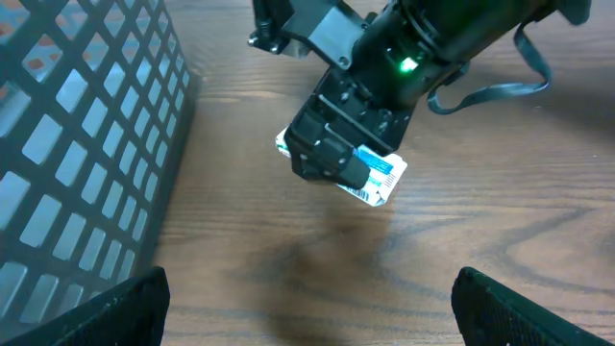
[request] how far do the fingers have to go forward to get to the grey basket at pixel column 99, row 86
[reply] 137 mm
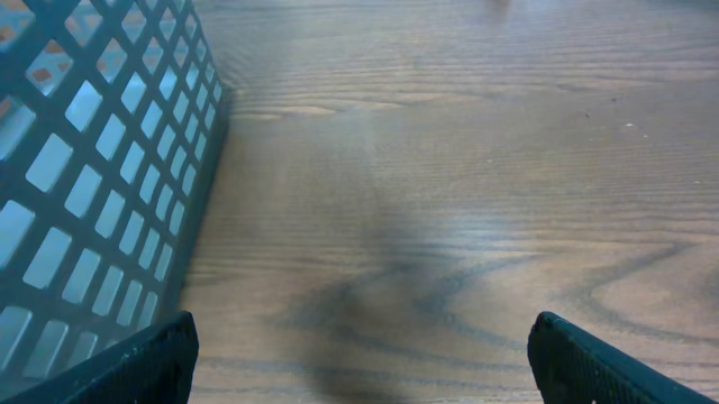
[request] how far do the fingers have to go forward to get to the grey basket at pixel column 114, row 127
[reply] 131 mm
